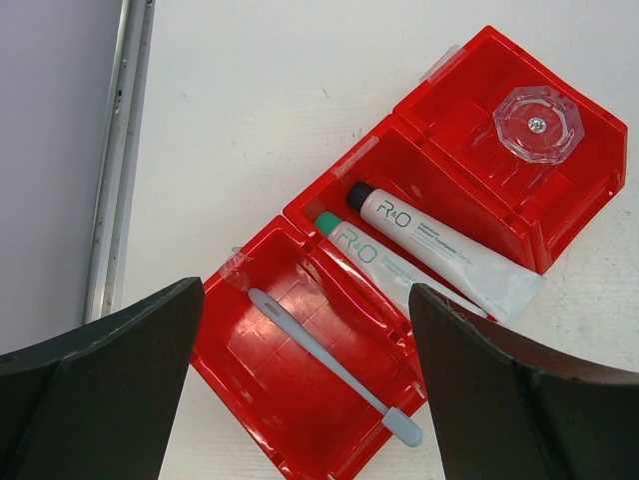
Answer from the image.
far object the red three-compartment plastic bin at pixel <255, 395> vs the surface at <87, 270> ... surface at <87, 270>
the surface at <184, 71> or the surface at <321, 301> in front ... surface at <321, 301>
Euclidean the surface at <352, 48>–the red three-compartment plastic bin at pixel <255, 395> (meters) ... 0.357
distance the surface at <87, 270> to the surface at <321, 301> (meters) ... 0.258
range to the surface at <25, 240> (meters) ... 0.345
